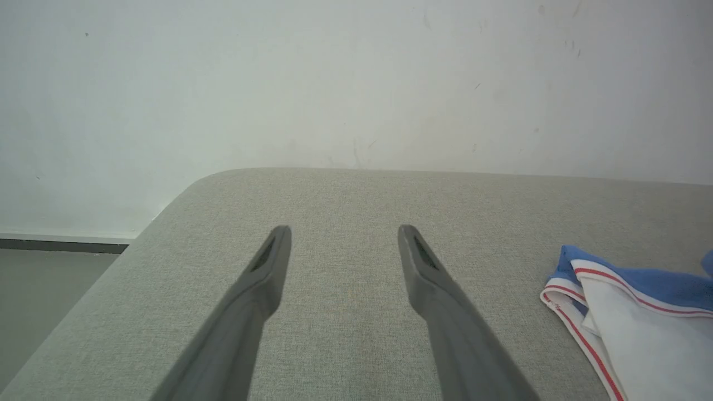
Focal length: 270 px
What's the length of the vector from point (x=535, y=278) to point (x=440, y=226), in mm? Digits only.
106

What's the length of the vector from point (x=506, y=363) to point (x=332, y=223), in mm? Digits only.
289

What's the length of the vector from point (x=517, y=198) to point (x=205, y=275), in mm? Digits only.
403

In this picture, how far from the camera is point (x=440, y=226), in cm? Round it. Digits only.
32

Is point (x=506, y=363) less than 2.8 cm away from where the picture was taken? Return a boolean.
False

